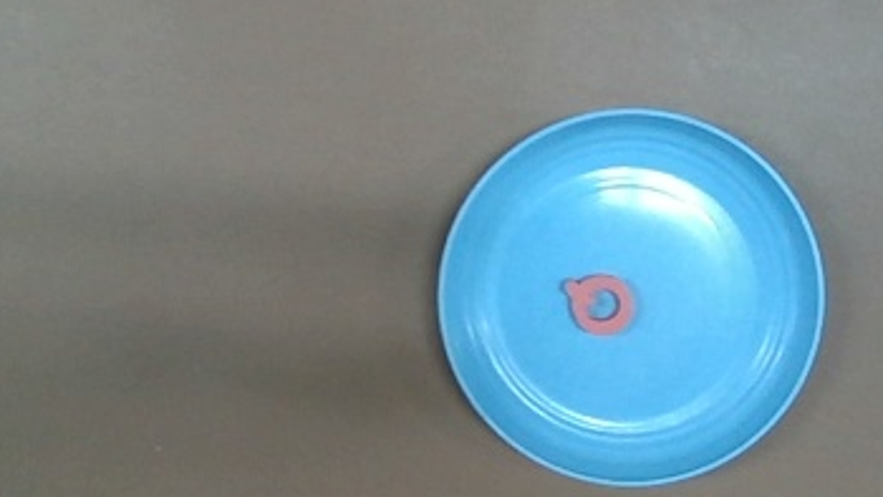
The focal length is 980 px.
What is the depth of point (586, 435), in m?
0.53
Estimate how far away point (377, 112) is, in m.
0.53
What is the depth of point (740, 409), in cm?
51.5
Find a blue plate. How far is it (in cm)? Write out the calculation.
Position in the image: (629, 296)
Endpoints: (440, 298), (823, 298)
Apparent span = 823 - 440 = 383 px
Physical span ≈ 19.7 cm
Distance = focal length · physical span / apparent span = 980 · 19.7 / 383 = 50.4 cm
